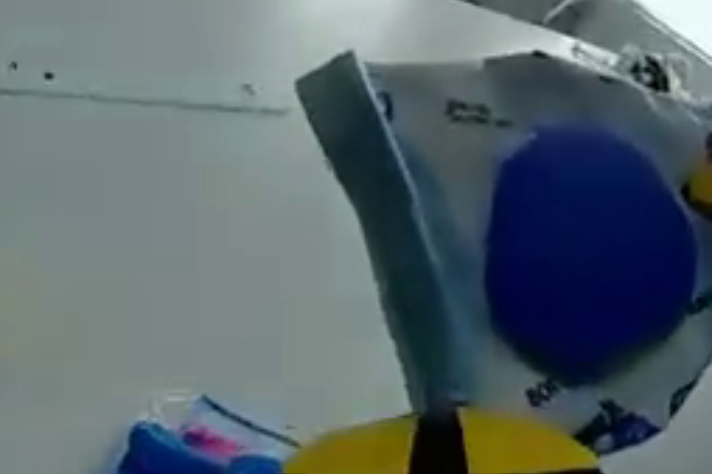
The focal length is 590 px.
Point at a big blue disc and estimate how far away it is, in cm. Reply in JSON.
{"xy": [592, 259], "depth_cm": 20.3}
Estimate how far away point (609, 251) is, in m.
0.207
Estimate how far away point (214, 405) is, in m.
0.267
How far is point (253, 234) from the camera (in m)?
0.395
